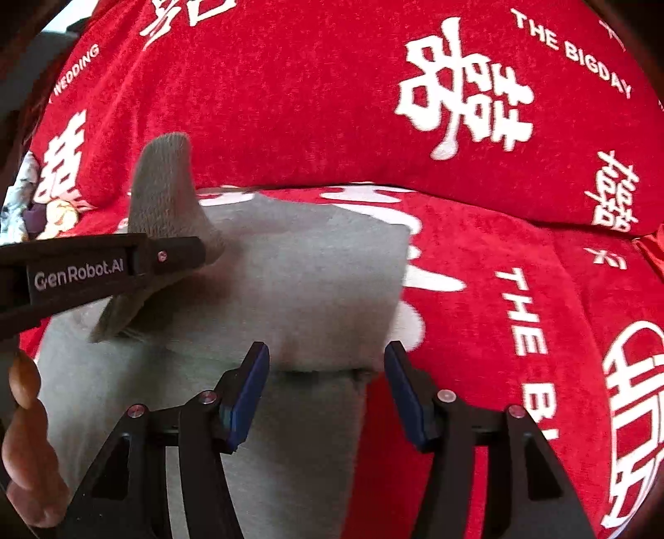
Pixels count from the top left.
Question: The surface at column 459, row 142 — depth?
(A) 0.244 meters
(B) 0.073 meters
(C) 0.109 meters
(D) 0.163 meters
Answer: (A)

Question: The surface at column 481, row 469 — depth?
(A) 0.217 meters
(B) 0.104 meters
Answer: (B)

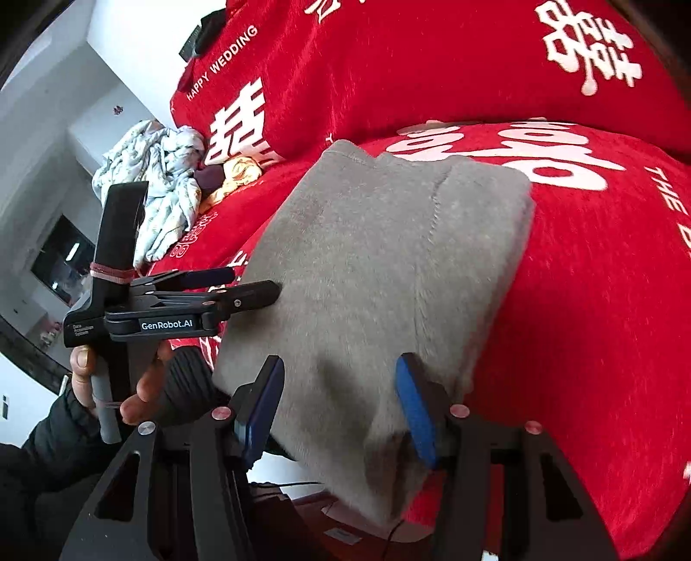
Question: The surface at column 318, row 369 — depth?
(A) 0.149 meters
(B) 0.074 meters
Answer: (A)

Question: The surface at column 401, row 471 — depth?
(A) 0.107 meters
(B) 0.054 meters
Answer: (A)

